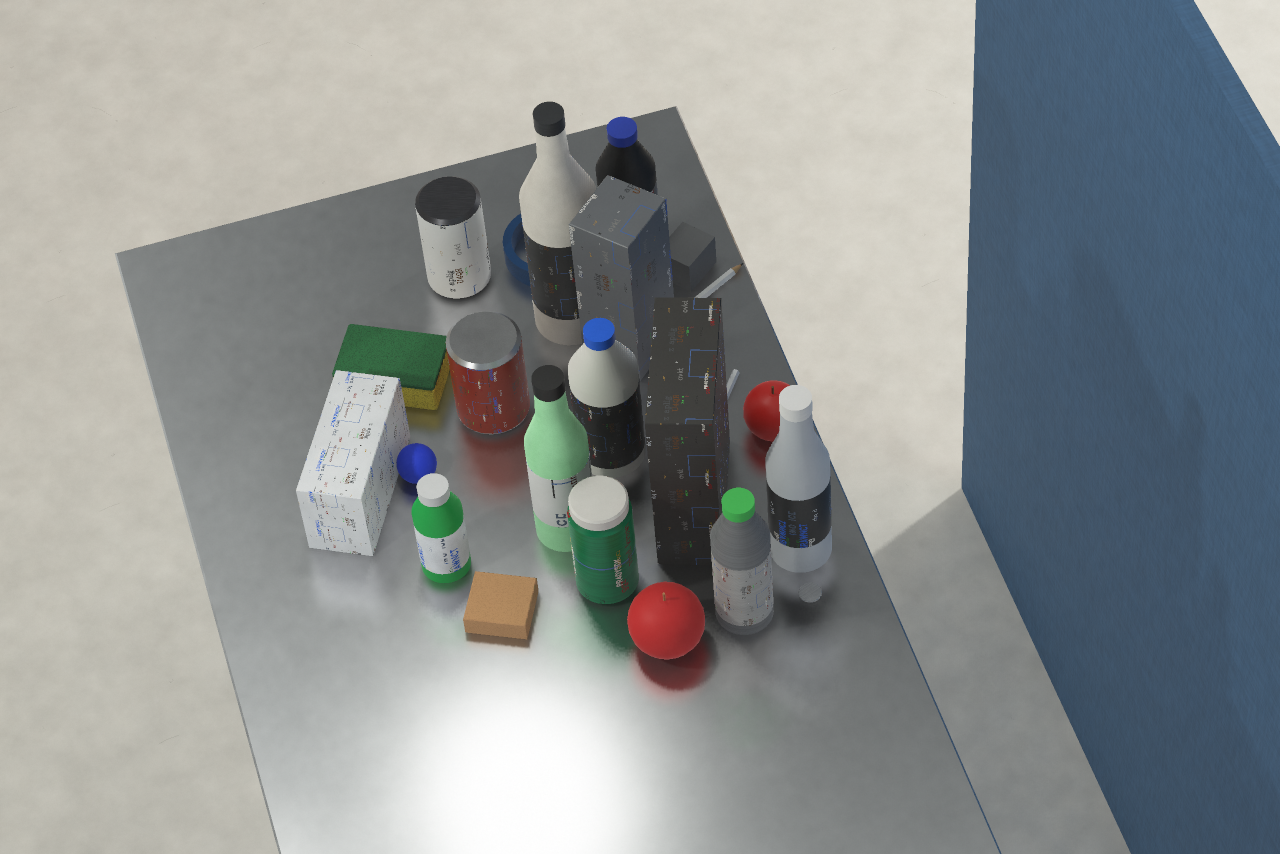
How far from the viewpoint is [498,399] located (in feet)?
10.64

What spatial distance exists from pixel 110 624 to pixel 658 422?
4.651ft

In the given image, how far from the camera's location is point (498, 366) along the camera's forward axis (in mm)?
3205

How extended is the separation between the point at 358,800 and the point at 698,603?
36.3 cm

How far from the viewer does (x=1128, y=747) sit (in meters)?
3.80

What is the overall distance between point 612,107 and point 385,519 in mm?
1603

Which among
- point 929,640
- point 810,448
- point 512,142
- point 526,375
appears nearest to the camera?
point 810,448

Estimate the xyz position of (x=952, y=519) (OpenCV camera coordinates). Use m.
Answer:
(0.400, 0.119, 4.241)

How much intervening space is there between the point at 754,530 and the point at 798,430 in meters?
0.10

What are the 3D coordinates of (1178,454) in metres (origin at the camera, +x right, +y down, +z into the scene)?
(0.538, 0.027, 3.304)

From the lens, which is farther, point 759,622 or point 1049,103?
point 1049,103

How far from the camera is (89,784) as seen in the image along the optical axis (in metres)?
4.07

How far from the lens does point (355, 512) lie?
10.335 ft

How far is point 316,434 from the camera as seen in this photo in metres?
3.18

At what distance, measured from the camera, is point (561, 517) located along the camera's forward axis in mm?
3150

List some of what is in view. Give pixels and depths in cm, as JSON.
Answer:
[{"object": "coin", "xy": [810, 592], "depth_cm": 314.5}, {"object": "can", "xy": [488, 372], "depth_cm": 320.7}]

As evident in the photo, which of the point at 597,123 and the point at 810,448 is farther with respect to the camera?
the point at 597,123

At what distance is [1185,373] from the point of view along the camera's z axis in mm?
3210
